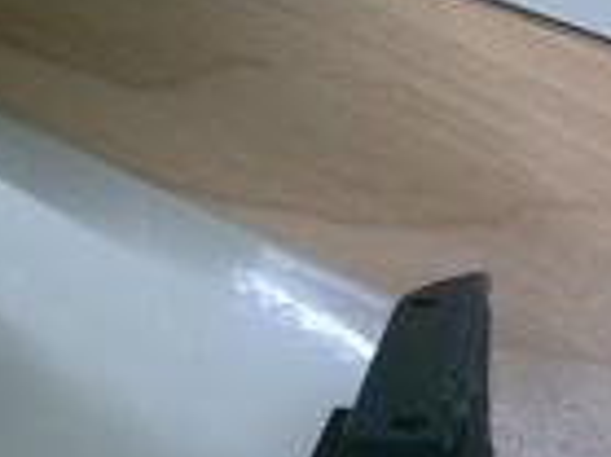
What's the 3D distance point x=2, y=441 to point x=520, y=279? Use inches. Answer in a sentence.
The distance of point x=2, y=441 from point x=520, y=279 is about 2.5 inches.
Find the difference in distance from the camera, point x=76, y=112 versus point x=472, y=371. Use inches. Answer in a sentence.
The depth of point x=76, y=112 exceeds that of point x=472, y=371 by 2.6 inches.
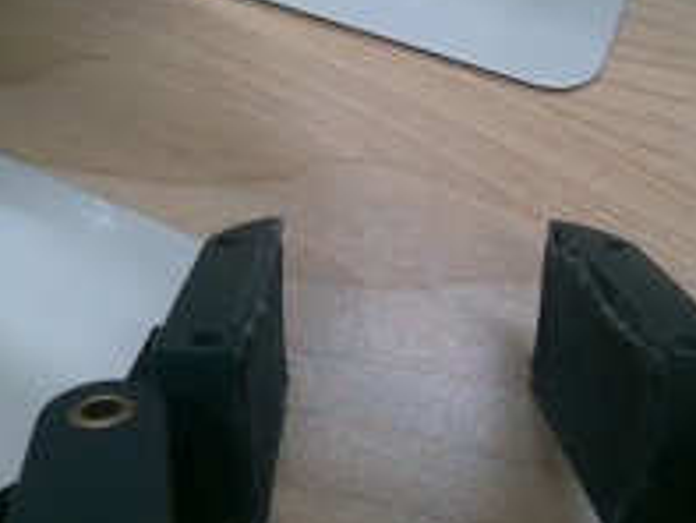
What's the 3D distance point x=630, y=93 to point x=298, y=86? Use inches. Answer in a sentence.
The distance of point x=630, y=93 from point x=298, y=86 is about 2.4 inches.
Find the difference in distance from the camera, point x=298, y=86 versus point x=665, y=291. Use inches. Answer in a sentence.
The depth of point x=298, y=86 exceeds that of point x=665, y=291 by 2.3 inches.
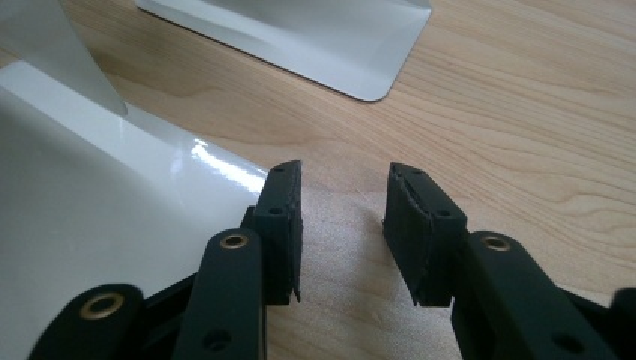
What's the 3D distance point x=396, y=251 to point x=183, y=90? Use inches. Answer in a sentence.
The distance of point x=396, y=251 from point x=183, y=90 is about 4.2 inches.
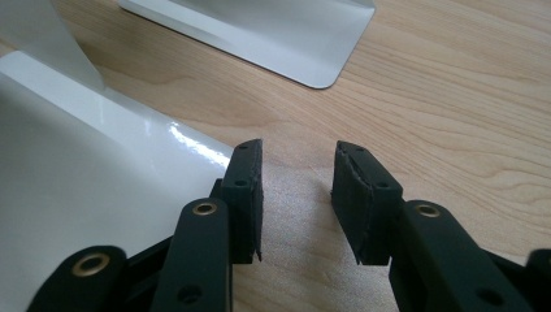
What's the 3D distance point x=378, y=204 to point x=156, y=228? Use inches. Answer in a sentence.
The distance of point x=378, y=204 from point x=156, y=228 is about 3.0 inches.
